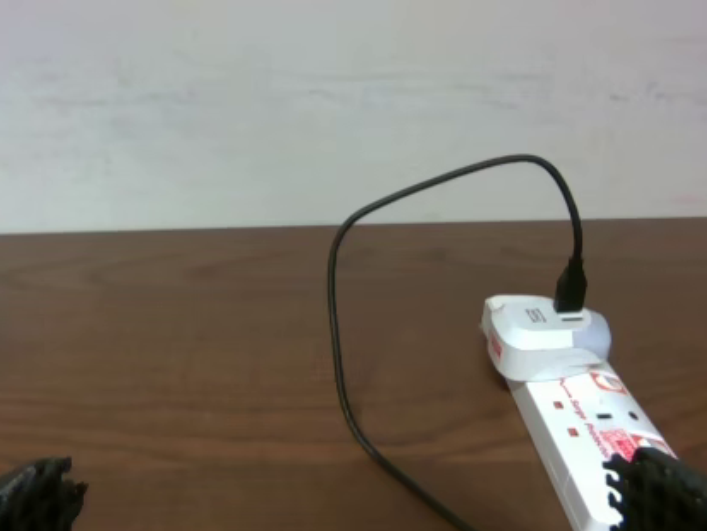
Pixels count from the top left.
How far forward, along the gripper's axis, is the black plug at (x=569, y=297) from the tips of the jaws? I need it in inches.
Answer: 9.4 in
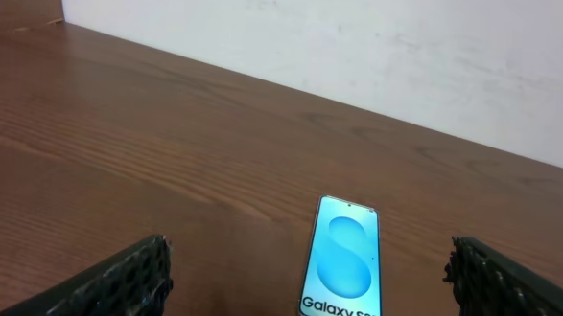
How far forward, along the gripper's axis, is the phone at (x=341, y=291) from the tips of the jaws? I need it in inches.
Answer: 4.4 in
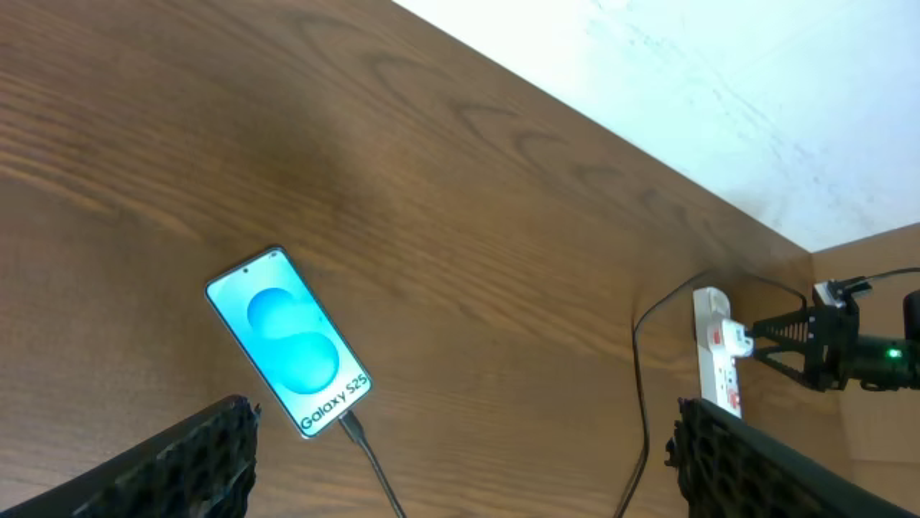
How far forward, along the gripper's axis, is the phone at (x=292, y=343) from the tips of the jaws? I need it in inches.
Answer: 9.3 in
